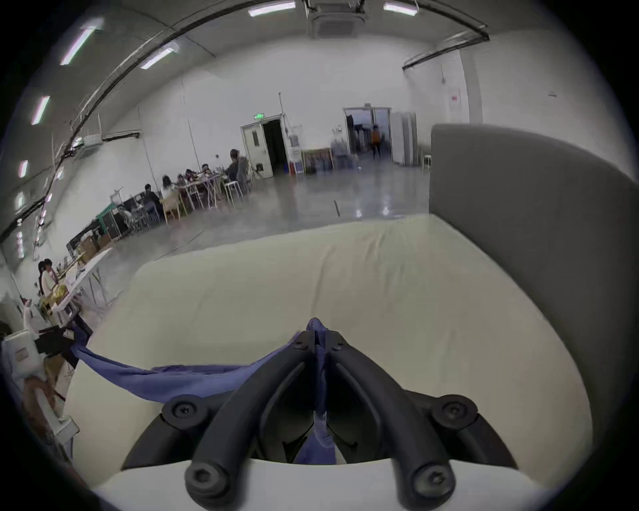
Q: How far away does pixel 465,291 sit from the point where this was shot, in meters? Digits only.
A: 0.465
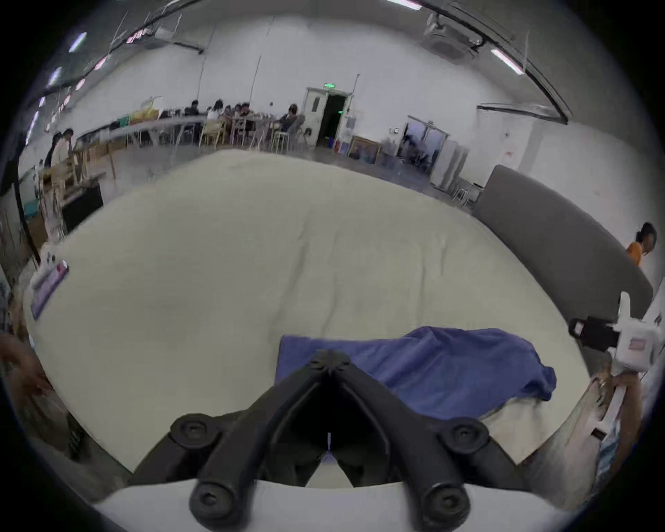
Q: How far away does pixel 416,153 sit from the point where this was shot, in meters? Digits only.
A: 6.497
